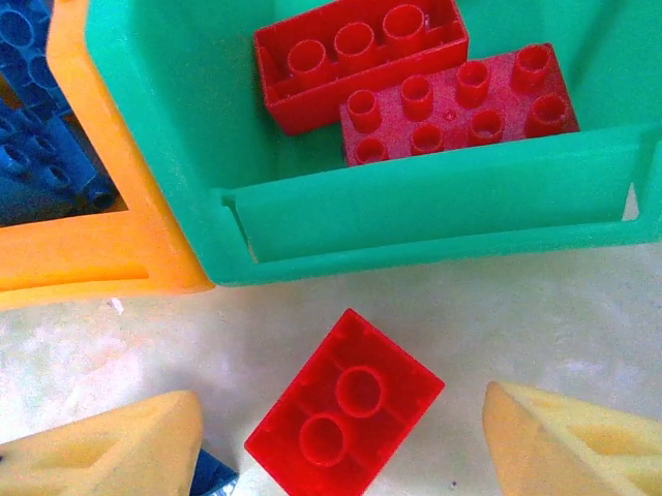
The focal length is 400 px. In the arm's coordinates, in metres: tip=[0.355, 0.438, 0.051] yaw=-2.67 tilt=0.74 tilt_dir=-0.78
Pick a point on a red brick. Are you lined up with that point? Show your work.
Red brick: at (343, 406)
Going straight down, the gripper lands at: (356, 400)
Offset right in the image ≈ -0.003 m
Offset up in the image ≈ -0.002 m
Image right, in the arm's axes = (cos(yaw), sin(yaw)) = (cos(-2.67), sin(-2.67)) = (-0.891, -0.454)
Image up, in the arm's axes = (-sin(yaw), cos(yaw)) = (0.454, -0.891)
Move = offset right × image right + offset up × image up = -0.003 × (-0.891, -0.454) + (-0.002) × (0.454, -0.891) = (0.002, 0.003) m
New position = tip + move = (0.355, 0.438) + (0.002, 0.003) = (0.357, 0.441) m
Length of the move = √(0.002² + 0.003²) = 0.004 m
Lined up (within 0.02 m)? 0.004 < 0.02, so yes
